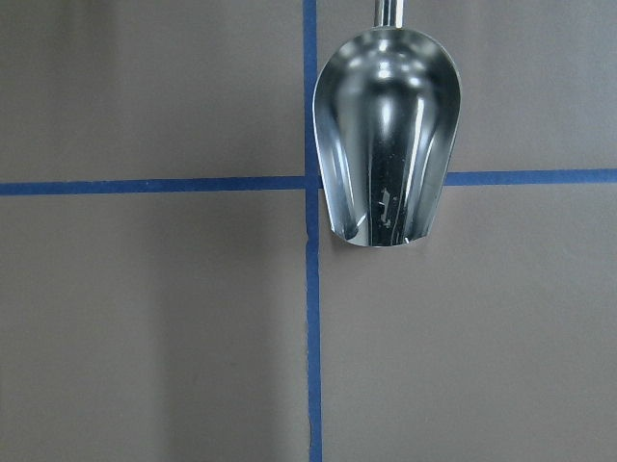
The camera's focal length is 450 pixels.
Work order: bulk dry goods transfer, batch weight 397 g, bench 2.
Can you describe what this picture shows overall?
A shiny metal scoop lies over a flat, greyish-brown surface, with its handle running out of the top of the view. Blue lines cross on the surface and divide it into four sections. The rest of the surface is mostly bare.
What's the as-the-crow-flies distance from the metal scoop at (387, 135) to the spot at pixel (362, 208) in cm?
5.3
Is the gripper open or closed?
No gripper fingers are clearly visible, so I can't tell whether it is open or closed.
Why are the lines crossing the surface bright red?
The lines crossing the surface are blue, not red.
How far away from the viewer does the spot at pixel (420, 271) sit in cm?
33.6
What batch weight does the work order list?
The work order lists a batch weight of 397 g.
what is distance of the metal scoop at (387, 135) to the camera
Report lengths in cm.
30.4
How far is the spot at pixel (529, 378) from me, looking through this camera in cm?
33.5
